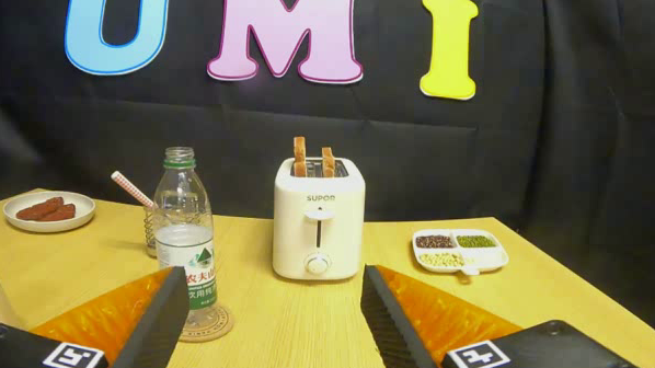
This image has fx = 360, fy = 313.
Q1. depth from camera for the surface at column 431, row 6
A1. 71.7 centimetres.

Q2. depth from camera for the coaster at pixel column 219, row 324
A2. 34.8 centimetres.

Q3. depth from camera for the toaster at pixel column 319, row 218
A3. 42.8 centimetres.

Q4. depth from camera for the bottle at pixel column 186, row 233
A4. 29.3 centimetres.

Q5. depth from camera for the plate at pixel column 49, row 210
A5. 53.3 centimetres.

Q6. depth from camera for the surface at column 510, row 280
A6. 45.6 centimetres.

